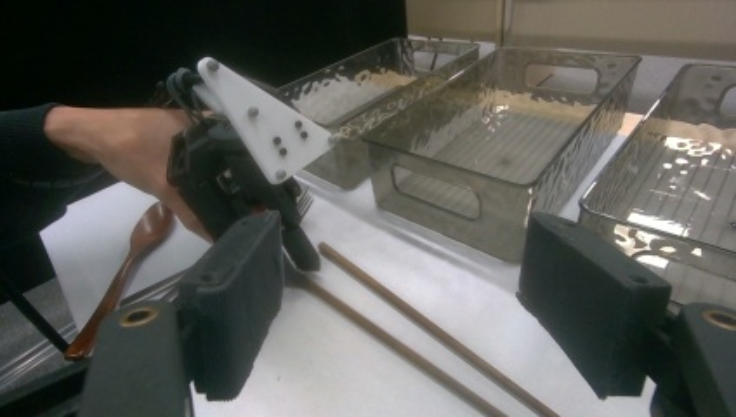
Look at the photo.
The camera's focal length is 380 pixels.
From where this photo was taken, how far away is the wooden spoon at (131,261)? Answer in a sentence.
As far as I can tell, the wooden spoon at (131,261) is 361 millimetres from the camera.

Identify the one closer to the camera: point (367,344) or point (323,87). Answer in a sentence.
Looking at point (367,344) and point (323,87), the camera sits closer to point (367,344).

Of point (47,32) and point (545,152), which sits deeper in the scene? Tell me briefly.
For point (47,32) versus point (545,152), the deeper object is point (47,32).

